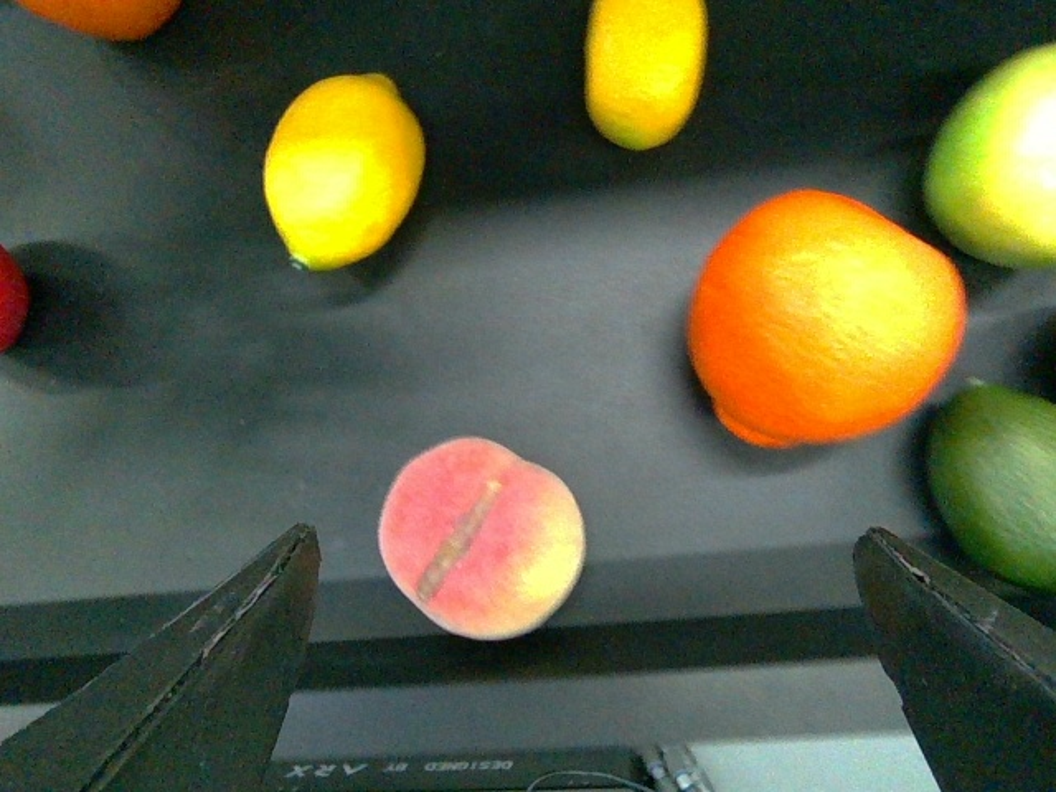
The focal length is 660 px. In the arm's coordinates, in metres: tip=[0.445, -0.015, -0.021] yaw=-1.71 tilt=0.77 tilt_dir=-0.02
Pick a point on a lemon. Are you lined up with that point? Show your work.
Lemon: at (347, 149)
Going straight down, the gripper lands at: (596, 560)
Gap right in the image ≈ -0.106 m
Gap up in the image ≈ 0.173 m
Image right, in the arm's axes = (cos(yaw), sin(yaw)) = (cos(-1.71), sin(-1.71)) = (-0.139, -0.990)
Image up, in the arm's axes = (-sin(yaw), cos(yaw)) = (0.990, -0.139)
Move = gap right * image right + gap up * image up = -0.106 * (-0.139, -0.990) + 0.173 * (0.990, -0.139) = (0.186, 0.081) m
Target = tip + move = (0.445, -0.015) + (0.186, 0.081) = (0.631, 0.066) m
Distance to move = sqrt(0.186^2 + 0.081^2) = 0.203 m
Lined up (within 0.02 m)? 0.203 >= 0.02, so no
